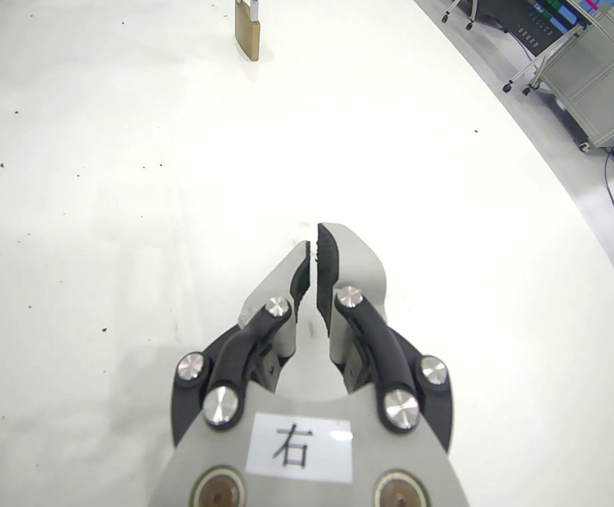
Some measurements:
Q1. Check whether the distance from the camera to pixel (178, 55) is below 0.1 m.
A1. nope

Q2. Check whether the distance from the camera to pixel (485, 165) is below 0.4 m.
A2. yep

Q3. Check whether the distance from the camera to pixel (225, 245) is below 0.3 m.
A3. yep

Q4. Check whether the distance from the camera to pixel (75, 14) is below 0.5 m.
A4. yep

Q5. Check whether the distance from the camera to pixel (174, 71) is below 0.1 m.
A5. nope

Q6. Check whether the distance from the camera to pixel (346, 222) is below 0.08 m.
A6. nope

